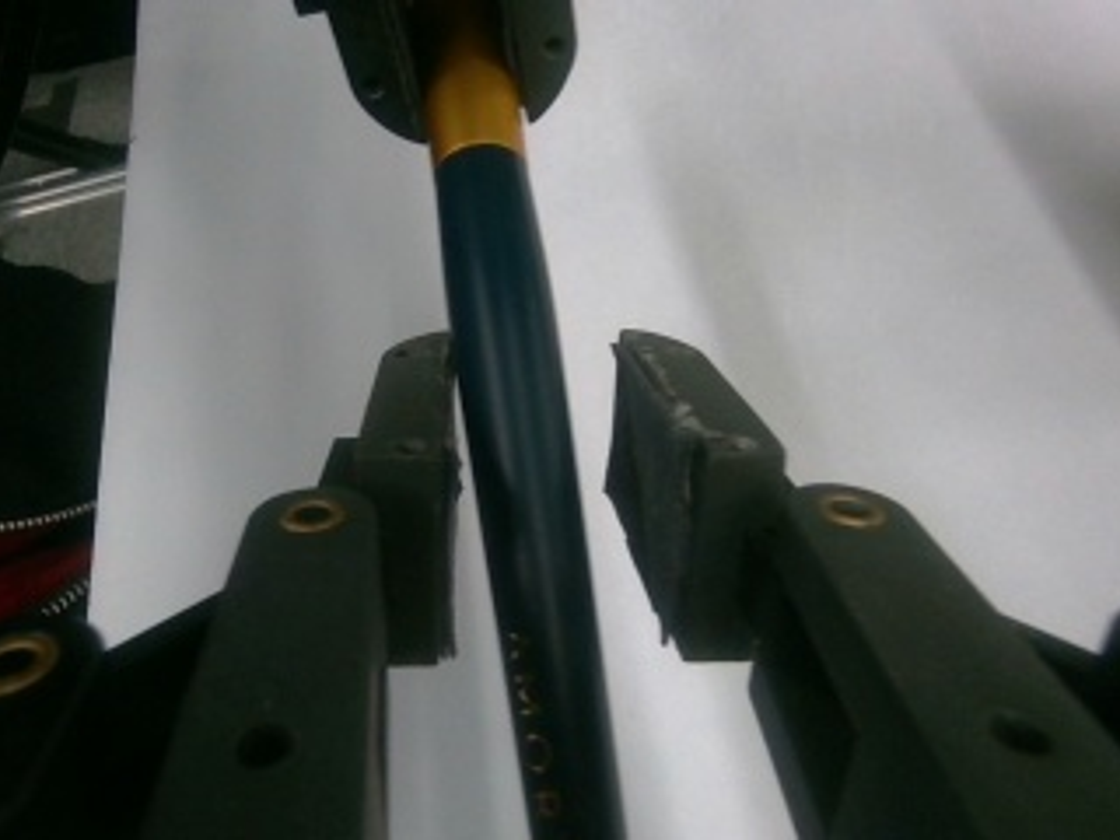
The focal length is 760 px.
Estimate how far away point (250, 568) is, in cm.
6.6
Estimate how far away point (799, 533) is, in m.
0.072
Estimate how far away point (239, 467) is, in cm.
19.2
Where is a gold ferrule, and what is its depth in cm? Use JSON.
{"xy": [474, 117], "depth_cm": 9.5}
